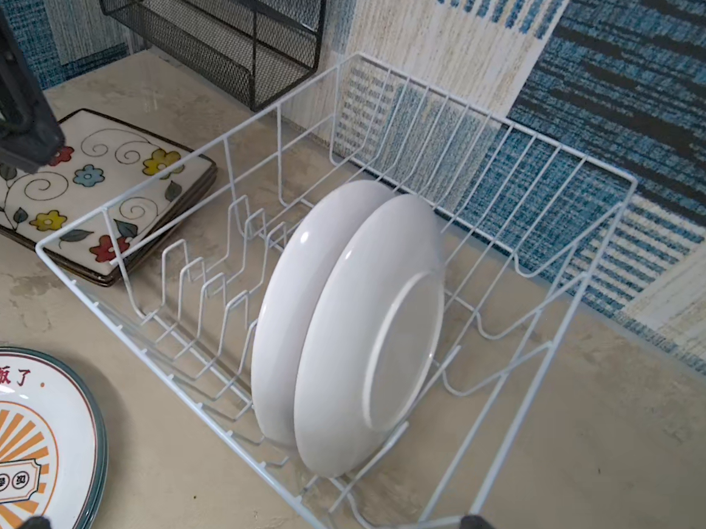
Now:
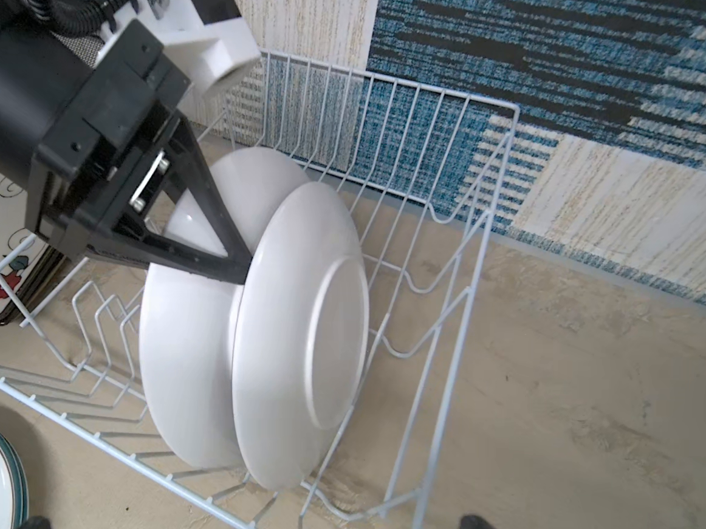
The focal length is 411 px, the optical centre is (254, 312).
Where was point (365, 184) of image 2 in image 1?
[472, 230]
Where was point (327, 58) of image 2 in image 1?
[467, 97]
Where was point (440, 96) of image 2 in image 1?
[580, 162]
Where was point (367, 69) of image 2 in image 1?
[508, 117]
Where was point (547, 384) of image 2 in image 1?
[642, 489]
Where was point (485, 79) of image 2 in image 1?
[637, 157]
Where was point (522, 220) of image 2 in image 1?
[635, 309]
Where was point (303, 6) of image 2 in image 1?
[456, 42]
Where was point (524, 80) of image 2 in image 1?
[683, 167]
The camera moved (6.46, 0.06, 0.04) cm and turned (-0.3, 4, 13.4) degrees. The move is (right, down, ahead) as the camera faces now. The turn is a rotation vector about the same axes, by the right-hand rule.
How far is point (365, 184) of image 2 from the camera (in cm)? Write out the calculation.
Same point in image 1: (472, 230)
Lens distortion: small, but non-square pixels can throw off triangulation
Estimated depth: about 52.5 cm
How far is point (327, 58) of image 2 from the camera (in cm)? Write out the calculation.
Same point in image 1: (467, 97)
Lens distortion: small, but non-square pixels can throw off triangulation
Estimated depth: about 48.0 cm
